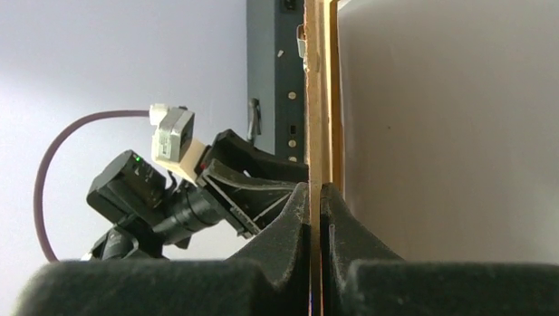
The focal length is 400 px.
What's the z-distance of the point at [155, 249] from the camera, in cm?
Approximately 48.1 cm
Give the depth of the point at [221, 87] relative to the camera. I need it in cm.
Approximately 85.0 cm
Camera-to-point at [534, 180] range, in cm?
Approximately 17.8 cm
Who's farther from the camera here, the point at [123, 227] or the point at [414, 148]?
The point at [123, 227]
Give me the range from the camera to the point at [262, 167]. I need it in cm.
Approximately 45.1 cm
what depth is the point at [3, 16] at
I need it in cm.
Approximately 76.0 cm
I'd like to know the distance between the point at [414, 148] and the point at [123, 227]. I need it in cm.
Approximately 34.3 cm
